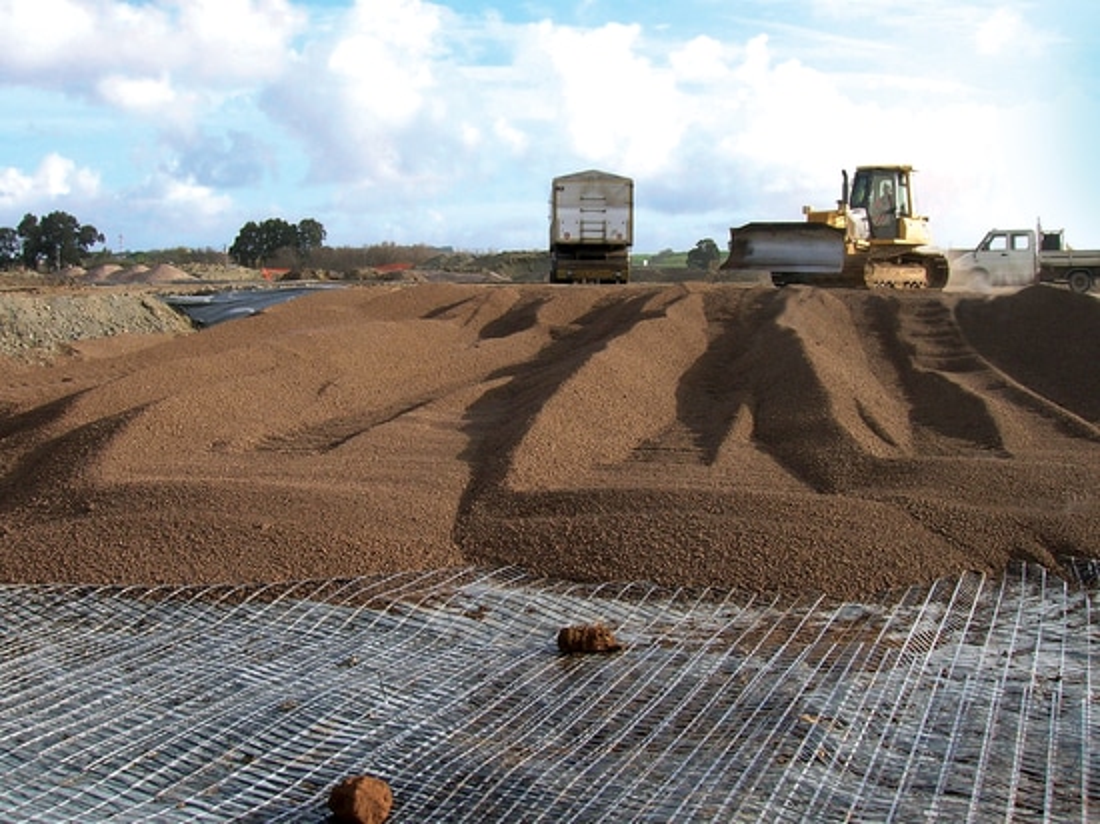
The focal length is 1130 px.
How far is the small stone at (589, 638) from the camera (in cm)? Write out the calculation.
Edges: (556, 644), (621, 642)
Physical size ≈ 26.2 cm
Size in the image = √((621 - 556)² + (644 - 642)²) = 65 px
Distance = focal length × physical size / size in the image = 1130 × 26.2 / 65 = 455.5 cm
